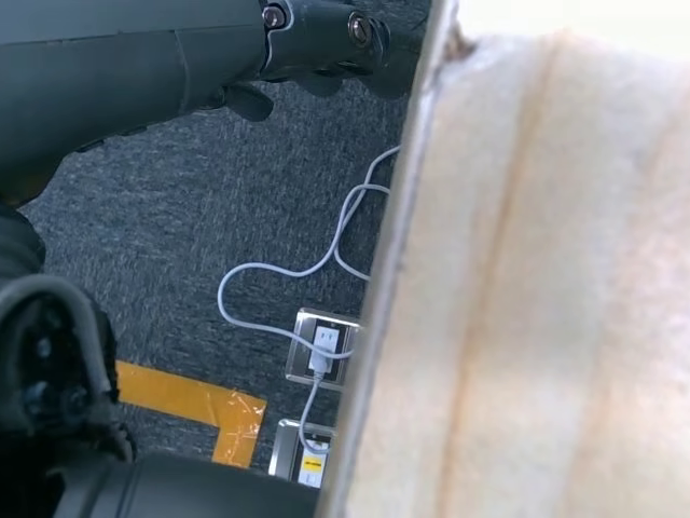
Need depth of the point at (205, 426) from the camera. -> 0.768 m
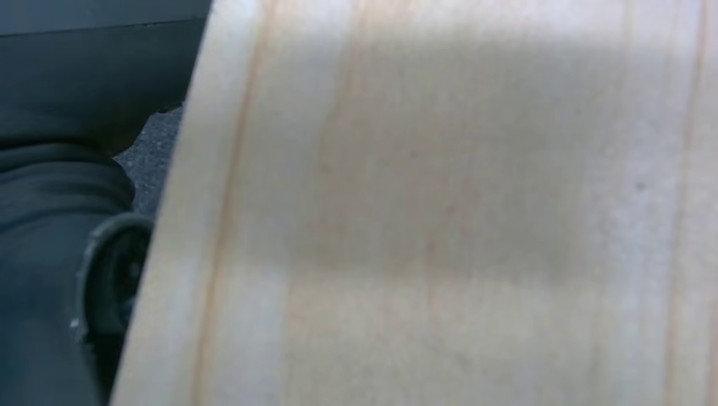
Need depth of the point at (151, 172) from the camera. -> 0.823 m
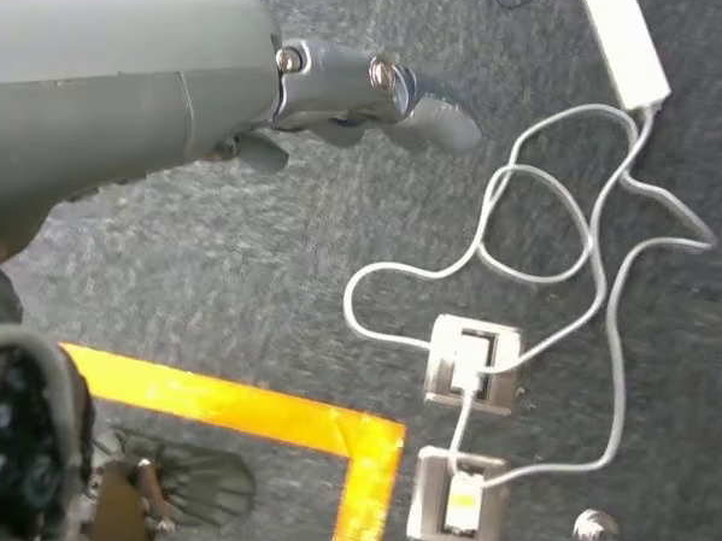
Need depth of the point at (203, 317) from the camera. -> 0.764 m
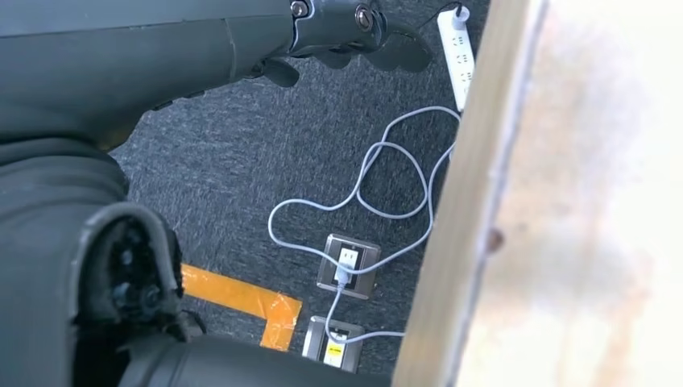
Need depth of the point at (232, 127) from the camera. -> 0.822 m
